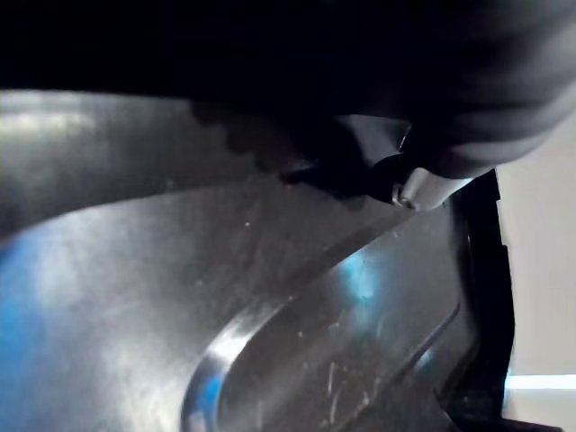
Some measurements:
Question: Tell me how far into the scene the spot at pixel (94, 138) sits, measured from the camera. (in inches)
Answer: around 2.6 in

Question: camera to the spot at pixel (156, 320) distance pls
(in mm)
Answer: around 78 mm

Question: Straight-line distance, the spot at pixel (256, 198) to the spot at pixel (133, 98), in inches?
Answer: around 1.7 in

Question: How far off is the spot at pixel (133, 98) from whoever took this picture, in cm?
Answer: around 6.2 cm

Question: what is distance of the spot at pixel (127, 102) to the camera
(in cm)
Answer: around 6.3 cm

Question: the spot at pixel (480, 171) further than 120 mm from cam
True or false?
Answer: false

